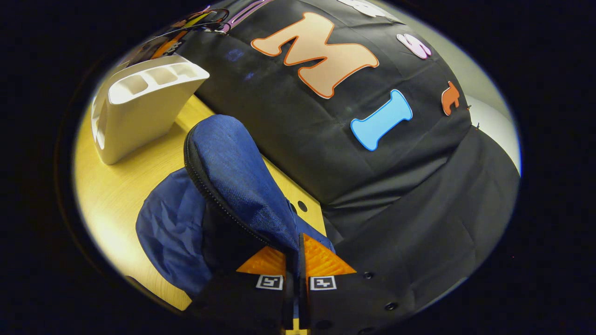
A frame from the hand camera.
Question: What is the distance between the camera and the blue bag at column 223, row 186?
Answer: 0.086 m

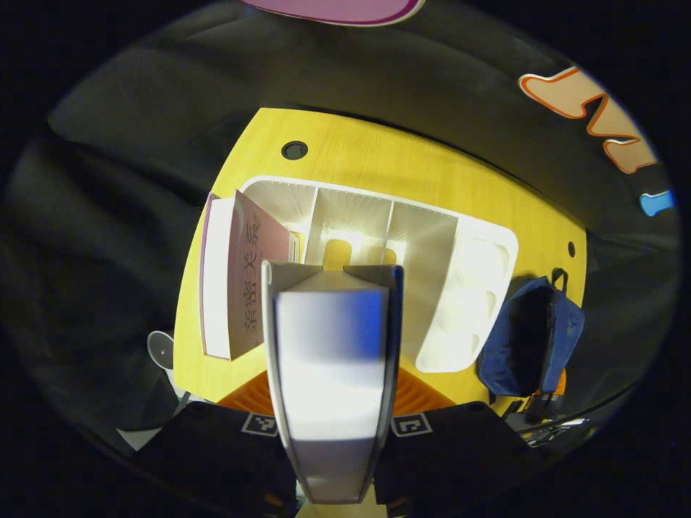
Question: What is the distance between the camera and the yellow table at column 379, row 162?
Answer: 0.426 m

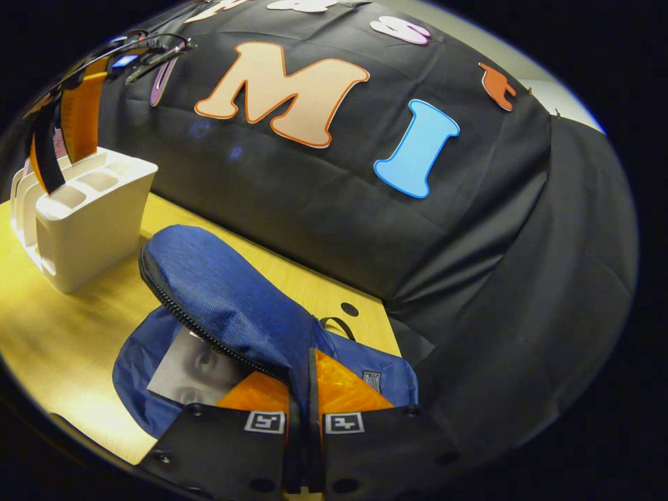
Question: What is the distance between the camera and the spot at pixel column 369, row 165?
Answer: 0.514 m

